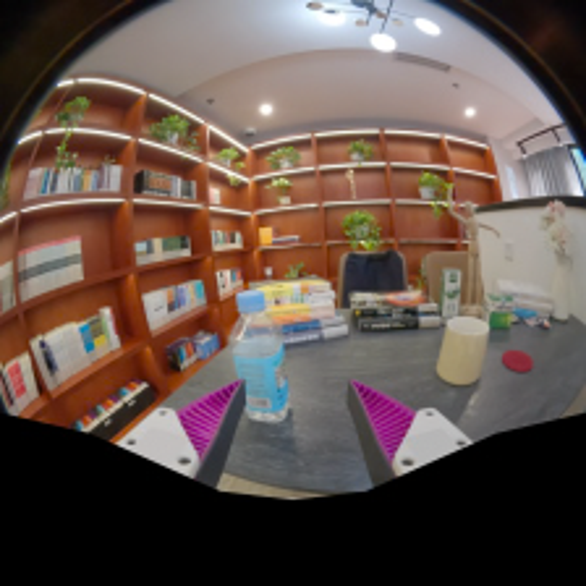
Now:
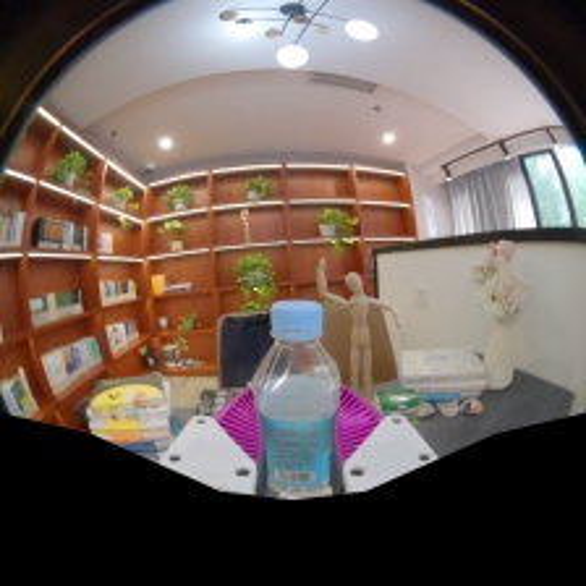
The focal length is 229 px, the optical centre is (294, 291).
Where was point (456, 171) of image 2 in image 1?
[529, 149]
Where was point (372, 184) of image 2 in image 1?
[462, 154]
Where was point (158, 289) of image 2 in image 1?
[265, 240]
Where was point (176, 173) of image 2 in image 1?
[278, 137]
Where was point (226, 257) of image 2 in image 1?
[333, 213]
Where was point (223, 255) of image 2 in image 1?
[331, 210]
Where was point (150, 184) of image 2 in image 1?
[252, 147]
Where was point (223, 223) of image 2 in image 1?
[329, 182]
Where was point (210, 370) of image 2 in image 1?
hidden
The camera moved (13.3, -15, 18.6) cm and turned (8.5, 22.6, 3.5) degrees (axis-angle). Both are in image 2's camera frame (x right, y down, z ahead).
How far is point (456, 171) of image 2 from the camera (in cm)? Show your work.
Same point in image 1: (529, 149)
Lens distortion: too large to triangulate
Depth by eye ≈ 201.3 cm
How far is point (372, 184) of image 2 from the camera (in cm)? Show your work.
Same point in image 1: (462, 154)
Lens distortion: too large to triangulate
Depth by eye ≈ 253.5 cm
